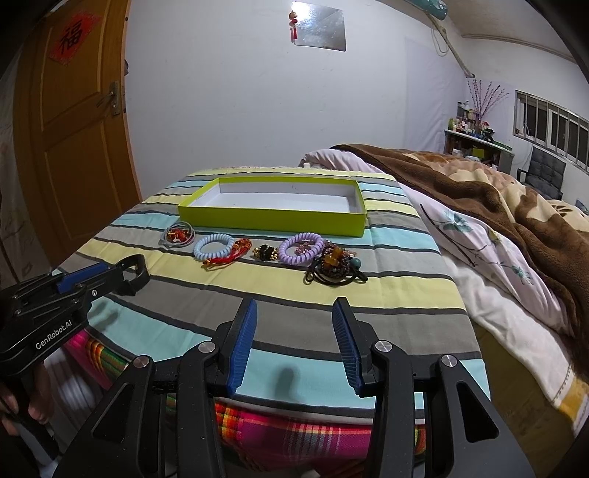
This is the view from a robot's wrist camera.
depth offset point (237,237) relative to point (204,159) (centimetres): -101.1
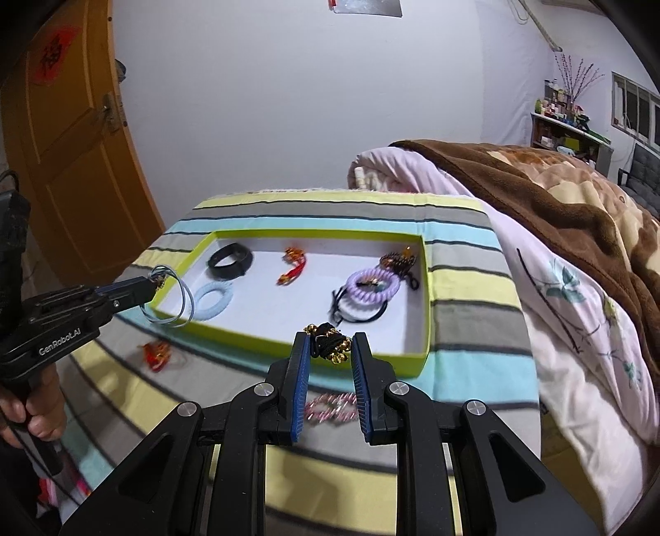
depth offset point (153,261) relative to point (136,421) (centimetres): 20.0
